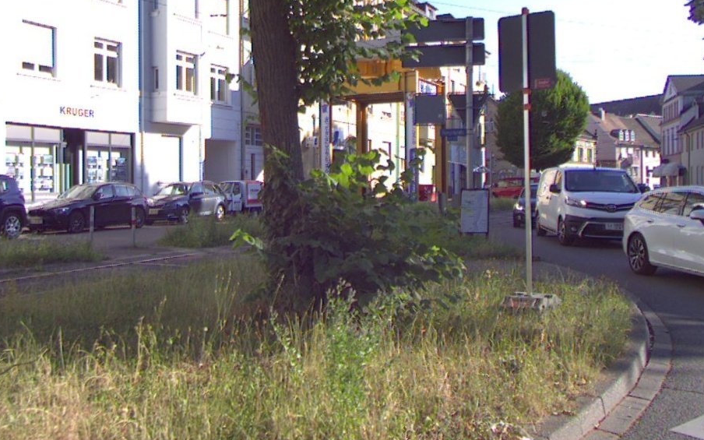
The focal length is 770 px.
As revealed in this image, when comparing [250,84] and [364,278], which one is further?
[250,84]

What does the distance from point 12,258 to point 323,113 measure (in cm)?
2785

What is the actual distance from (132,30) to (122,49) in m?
0.97

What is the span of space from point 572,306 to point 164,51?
25.5 metres

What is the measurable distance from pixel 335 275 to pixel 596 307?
2.66 m

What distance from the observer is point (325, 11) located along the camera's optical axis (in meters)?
7.43

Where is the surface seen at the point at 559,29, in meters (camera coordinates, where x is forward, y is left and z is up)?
(7.92, -2.01, 1.82)

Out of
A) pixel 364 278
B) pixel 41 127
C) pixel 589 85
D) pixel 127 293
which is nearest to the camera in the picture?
pixel 364 278

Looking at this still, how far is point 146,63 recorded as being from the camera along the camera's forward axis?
30317mm

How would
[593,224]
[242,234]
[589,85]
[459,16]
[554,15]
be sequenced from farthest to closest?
[589,85], [593,224], [459,16], [554,15], [242,234]

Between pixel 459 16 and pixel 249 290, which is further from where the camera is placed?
pixel 459 16

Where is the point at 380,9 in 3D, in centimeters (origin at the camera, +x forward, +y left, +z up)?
(692, -24, 181)

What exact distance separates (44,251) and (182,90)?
62.8 ft

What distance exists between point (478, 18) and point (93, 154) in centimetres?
1693

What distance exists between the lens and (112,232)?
66.2ft

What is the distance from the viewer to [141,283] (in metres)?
9.26

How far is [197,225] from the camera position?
1798 centimetres

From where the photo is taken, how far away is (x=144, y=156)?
99.3ft

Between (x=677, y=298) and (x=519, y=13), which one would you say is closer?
(x=519, y=13)

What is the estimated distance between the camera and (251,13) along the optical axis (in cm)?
718

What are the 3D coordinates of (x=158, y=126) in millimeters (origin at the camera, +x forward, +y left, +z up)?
(31203, 8068, 3712)

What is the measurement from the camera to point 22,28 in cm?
2448

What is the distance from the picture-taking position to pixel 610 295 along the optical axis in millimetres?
8865
